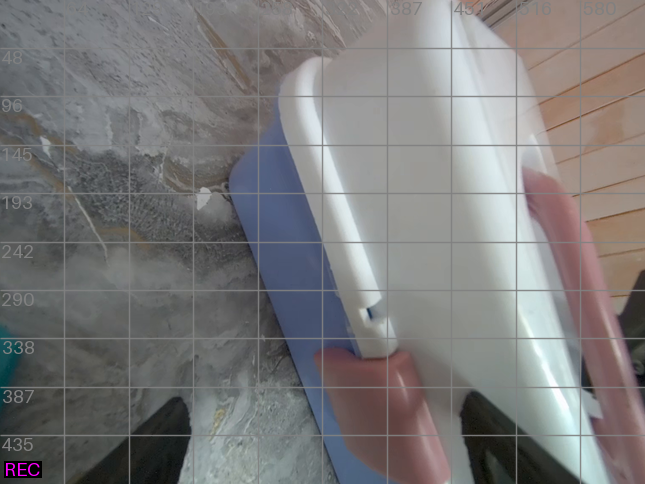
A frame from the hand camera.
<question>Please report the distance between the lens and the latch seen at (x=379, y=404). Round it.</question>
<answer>11 cm</answer>
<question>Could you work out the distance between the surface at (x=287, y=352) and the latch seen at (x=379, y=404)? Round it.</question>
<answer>8 cm</answer>
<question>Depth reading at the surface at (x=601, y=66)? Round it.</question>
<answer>53 cm</answer>
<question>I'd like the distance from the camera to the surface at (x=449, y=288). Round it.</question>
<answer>9 cm</answer>
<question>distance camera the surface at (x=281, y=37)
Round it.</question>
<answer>23 cm</answer>
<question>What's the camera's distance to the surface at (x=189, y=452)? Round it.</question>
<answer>13 cm</answer>
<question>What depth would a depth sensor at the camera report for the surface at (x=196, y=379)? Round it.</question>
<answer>13 cm</answer>
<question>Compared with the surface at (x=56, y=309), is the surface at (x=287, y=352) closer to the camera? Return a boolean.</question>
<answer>False</answer>
